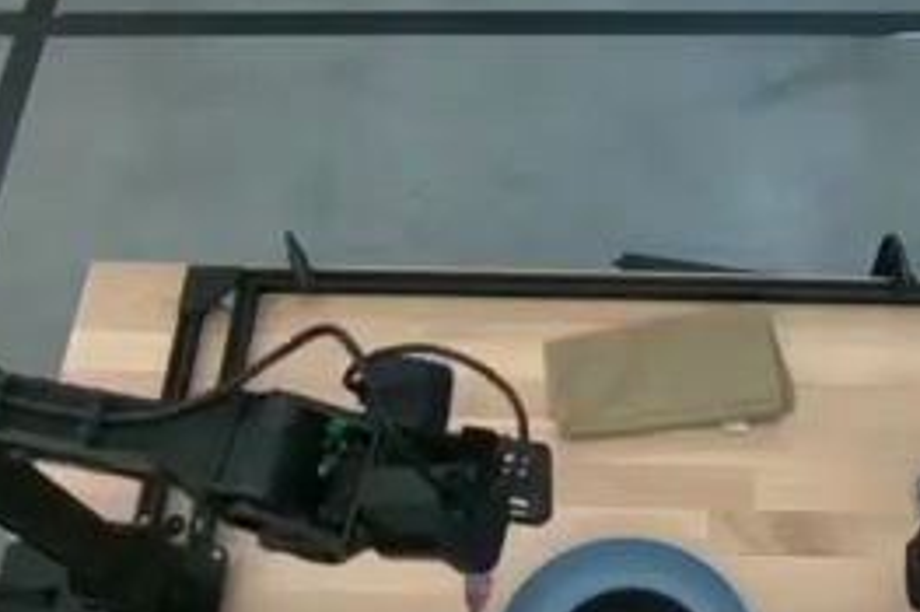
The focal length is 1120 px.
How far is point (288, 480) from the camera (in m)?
0.615
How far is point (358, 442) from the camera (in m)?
0.655
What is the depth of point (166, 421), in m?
0.627
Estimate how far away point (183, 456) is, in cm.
61.4
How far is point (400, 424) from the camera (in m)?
0.724
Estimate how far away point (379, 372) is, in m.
0.734
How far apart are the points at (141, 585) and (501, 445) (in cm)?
37.0
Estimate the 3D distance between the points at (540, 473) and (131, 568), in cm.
39.5
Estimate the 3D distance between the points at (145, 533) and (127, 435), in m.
0.320
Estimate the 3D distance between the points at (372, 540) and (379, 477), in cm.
3.9
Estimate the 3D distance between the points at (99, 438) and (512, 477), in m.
0.246
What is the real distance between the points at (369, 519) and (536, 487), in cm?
12.4
